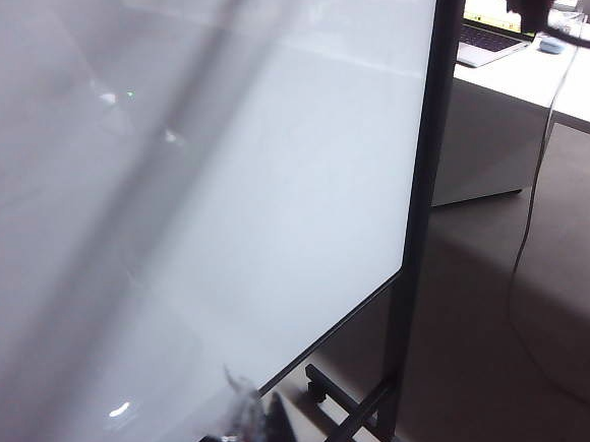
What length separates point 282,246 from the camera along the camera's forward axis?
475mm

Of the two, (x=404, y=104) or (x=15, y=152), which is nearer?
(x=15, y=152)

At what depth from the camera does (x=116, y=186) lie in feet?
1.030

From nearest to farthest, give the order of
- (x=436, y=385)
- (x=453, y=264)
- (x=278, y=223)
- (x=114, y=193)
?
(x=114, y=193) → (x=278, y=223) → (x=436, y=385) → (x=453, y=264)

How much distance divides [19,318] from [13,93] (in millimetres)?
147

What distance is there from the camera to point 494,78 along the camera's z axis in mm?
1068

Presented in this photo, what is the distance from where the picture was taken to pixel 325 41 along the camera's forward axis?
39.0 cm

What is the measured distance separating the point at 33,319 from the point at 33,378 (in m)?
0.052

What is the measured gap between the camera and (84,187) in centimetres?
29.9

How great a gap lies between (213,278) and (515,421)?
3.674ft

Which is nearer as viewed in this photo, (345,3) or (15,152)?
(15,152)

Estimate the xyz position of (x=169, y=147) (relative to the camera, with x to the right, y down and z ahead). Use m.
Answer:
(-0.089, -0.052, 0.329)

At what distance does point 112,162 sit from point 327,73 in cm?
20.3

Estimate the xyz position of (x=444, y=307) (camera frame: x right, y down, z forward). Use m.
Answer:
(0.489, 0.284, 1.503)

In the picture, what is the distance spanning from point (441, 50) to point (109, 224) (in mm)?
397

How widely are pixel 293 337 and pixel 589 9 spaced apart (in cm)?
139.0

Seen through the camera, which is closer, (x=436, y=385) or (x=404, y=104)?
(x=404, y=104)

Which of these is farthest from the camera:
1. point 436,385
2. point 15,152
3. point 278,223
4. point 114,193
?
point 436,385

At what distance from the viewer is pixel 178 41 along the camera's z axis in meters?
0.300

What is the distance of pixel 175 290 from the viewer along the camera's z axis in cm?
39.5

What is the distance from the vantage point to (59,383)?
13.90 inches

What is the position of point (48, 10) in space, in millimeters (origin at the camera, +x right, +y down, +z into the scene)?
(-128, -109, 244)

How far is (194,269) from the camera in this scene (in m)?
0.400
